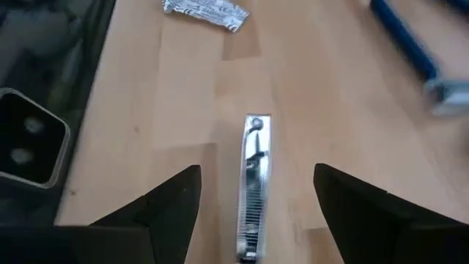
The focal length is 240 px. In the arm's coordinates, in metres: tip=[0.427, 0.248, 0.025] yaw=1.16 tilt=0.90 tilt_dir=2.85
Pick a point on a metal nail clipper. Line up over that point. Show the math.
Metal nail clipper: at (253, 182)
Going straight down, the gripper lands at: (264, 186)
Gap right in the image ≈ -0.006 m
Gap up in the image ≈ 0.002 m
Image right, in the arm's axes = (cos(yaw), sin(yaw)) = (cos(1.16), sin(1.16)) = (0.399, 0.917)
Image up, in the arm's axes = (-sin(yaw), cos(yaw)) = (-0.917, 0.399)
Move = gap right × image right + gap up × image up = -0.006 × (0.399, 0.917) + 0.002 × (-0.917, 0.399) = (-0.004, -0.005) m
Goal = tip + move = (0.427, 0.248) + (-0.004, -0.005) = (0.423, 0.243) m
Length of the move = √((-0.004)² + (-0.005)²) = 0.006 m
Lined up before the move (within 0.02 m)? 0.006 < 0.02, so yes
